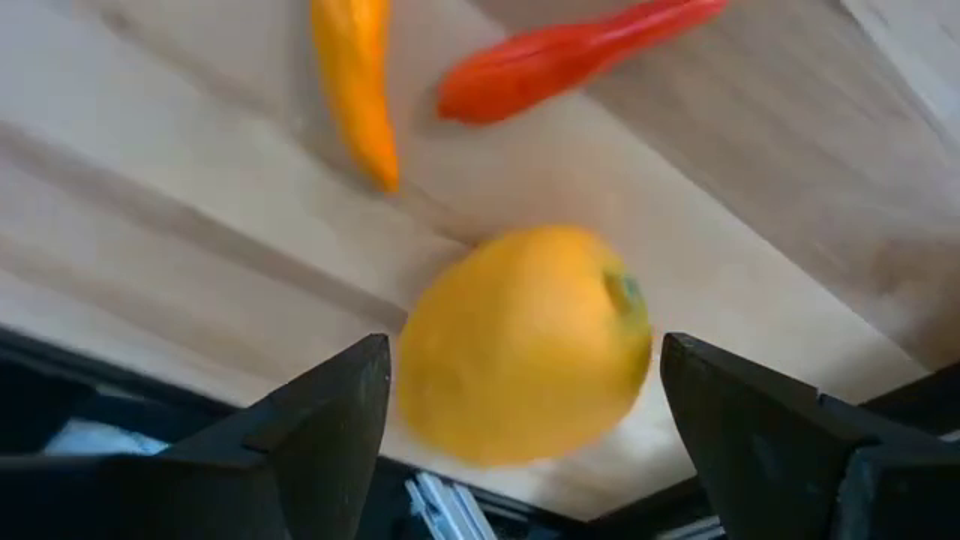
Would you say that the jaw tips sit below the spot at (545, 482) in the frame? No.
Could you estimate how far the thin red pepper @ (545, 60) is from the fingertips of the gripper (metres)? 0.061 metres.
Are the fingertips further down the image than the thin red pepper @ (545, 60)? Yes.
